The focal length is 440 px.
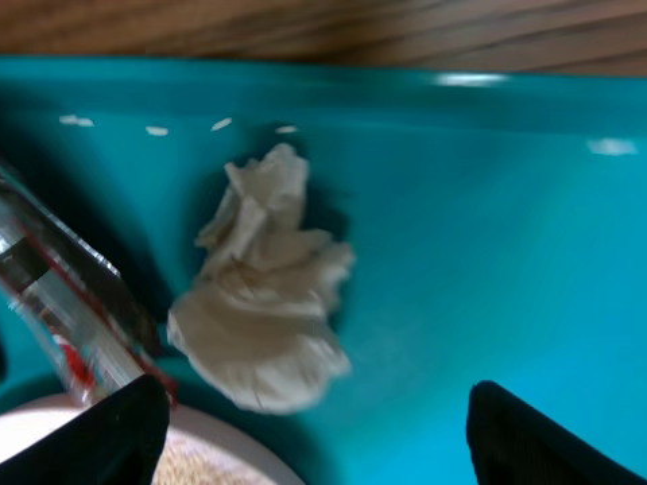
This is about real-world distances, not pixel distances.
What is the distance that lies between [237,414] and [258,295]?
0.258 feet

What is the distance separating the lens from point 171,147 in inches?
5.13

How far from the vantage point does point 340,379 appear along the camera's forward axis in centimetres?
15.8

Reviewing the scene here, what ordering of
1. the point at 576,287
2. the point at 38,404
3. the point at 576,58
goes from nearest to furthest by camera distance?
the point at 576,58
the point at 576,287
the point at 38,404

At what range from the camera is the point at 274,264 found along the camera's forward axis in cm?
11.6

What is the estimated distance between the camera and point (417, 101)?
11.3cm

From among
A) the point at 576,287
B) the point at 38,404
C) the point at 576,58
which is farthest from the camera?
the point at 38,404

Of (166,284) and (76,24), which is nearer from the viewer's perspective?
(76,24)

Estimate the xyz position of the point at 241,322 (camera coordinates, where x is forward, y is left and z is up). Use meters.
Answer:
(0.116, 0.022, -0.021)

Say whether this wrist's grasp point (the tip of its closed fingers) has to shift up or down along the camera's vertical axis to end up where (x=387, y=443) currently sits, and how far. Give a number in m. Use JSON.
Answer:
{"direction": "down", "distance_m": 0.044}

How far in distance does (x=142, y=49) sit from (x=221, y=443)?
0.130 meters

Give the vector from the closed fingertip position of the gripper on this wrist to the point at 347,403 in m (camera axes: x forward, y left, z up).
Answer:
(0.067, -0.011, -0.026)

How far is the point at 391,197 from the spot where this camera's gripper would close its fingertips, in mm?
62

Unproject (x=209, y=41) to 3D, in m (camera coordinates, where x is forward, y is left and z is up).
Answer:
(0.118, 0.031, 0.055)

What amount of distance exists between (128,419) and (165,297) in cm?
7.5

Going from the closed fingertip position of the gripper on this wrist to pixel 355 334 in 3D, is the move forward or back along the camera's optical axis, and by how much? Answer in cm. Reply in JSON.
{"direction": "forward", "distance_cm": 5.5}

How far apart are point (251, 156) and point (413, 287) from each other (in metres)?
0.065

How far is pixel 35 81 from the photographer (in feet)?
0.386

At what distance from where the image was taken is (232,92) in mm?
116

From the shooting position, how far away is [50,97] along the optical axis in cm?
12.4

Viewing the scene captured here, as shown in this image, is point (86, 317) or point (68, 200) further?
point (68, 200)

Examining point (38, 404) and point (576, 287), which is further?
point (38, 404)

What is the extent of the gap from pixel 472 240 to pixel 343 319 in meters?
0.049

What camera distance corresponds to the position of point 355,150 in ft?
0.409

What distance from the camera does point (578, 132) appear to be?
116 millimetres

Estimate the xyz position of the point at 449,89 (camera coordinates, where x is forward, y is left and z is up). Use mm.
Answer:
(107, -31, 37)
